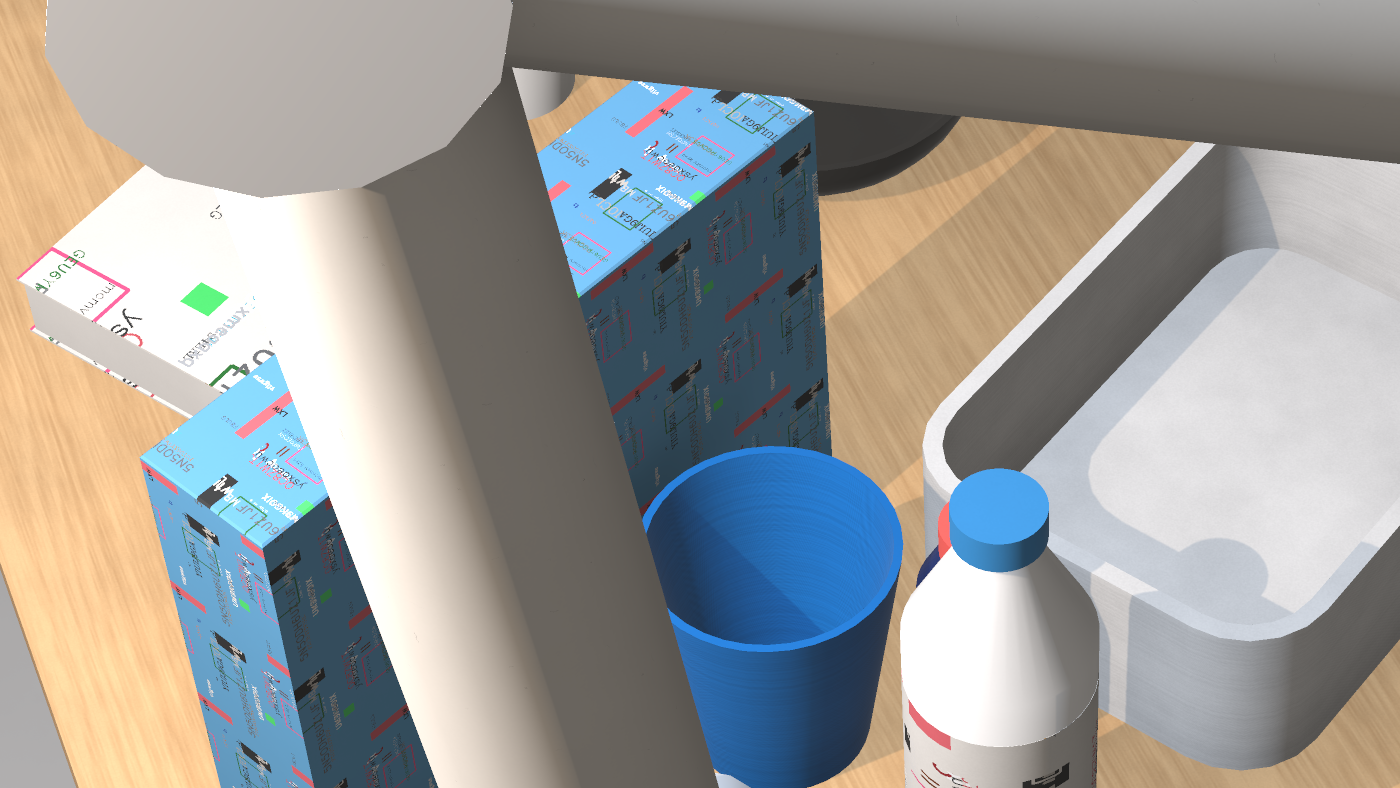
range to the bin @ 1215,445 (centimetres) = 147
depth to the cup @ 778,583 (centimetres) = 140
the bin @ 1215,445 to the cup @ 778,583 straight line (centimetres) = 18
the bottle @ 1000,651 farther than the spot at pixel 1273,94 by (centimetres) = 37
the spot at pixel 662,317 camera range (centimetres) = 133
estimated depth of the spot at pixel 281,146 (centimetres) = 79
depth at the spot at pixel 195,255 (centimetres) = 153
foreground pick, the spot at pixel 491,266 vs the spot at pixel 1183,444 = spot at pixel 491,266
